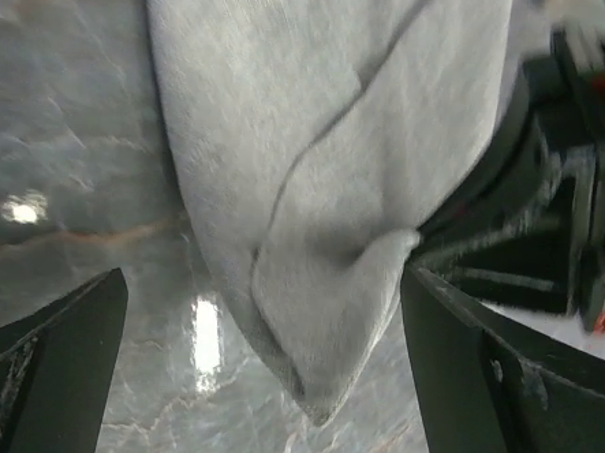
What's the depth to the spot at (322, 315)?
Along the camera's viewing axis, the spot at (322, 315) is 0.216 meters out.
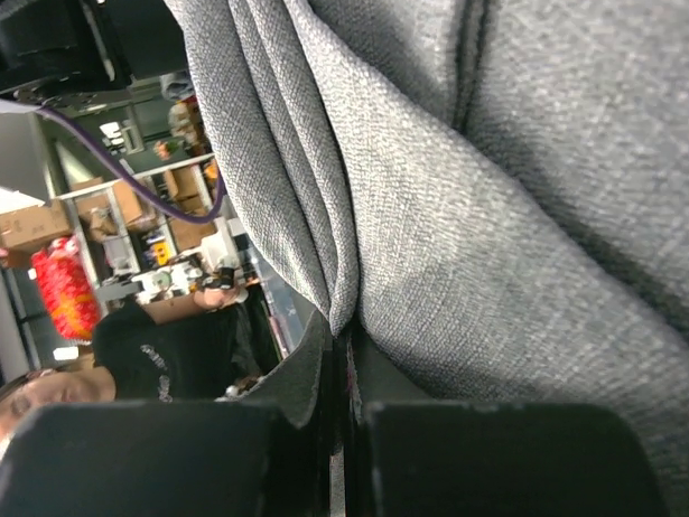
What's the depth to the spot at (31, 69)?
Along the camera's viewing axis, the spot at (31, 69) is 0.285 meters out.
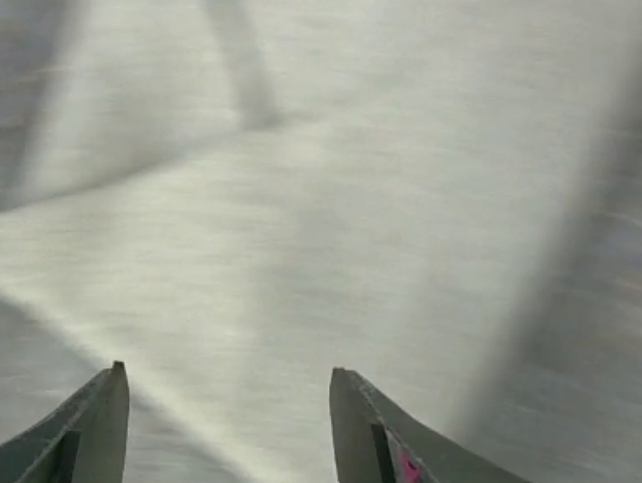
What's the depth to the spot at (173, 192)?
Along the camera's viewing axis, the spot at (173, 192) is 0.271 meters out.
